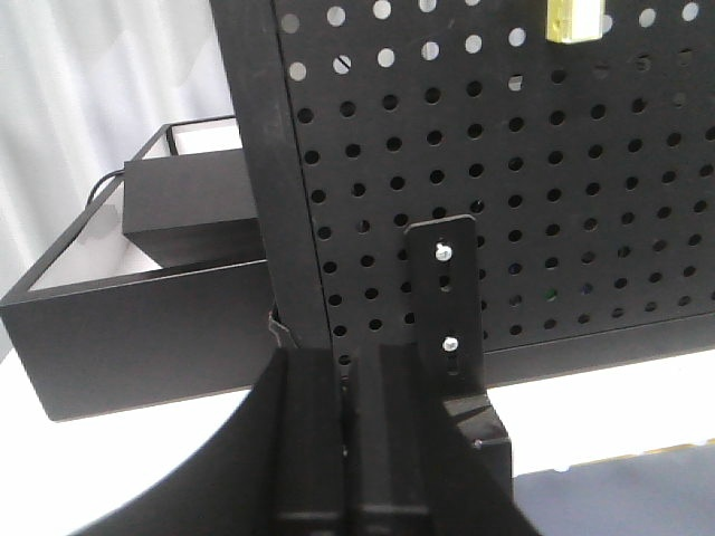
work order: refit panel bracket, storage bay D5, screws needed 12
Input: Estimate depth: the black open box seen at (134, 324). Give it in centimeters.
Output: About 26.8 cm
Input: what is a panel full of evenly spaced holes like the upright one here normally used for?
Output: it's normally used for hanging or mounting tools and parts.
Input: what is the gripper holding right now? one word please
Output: nothing
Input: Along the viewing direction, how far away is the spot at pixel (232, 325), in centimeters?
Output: About 27.4 cm
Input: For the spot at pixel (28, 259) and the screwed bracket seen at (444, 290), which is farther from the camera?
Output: The spot at pixel (28, 259)
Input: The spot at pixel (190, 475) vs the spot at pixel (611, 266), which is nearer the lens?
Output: The spot at pixel (190, 475)
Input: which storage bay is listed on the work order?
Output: the work order lists storage bay D5.
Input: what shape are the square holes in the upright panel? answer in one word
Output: round
